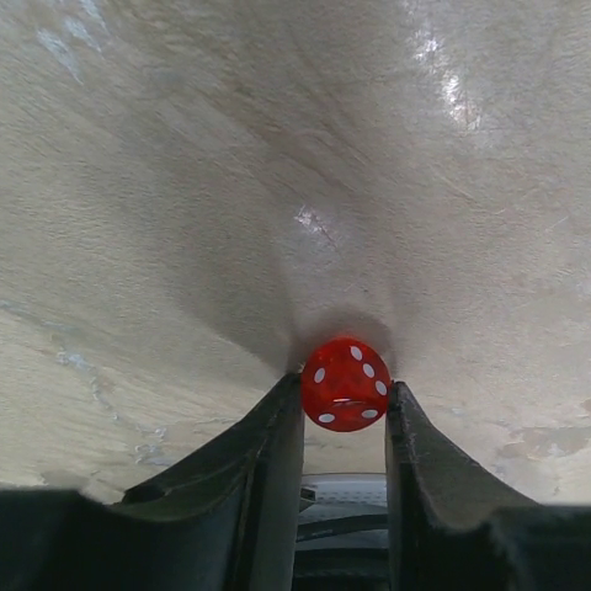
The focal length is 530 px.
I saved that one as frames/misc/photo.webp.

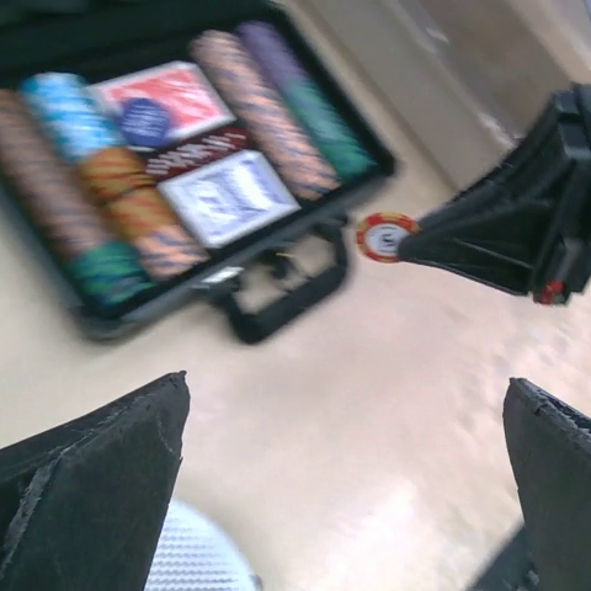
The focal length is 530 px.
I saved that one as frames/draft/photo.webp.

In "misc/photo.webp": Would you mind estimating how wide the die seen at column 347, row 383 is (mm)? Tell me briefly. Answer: 23 millimetres, roughly.
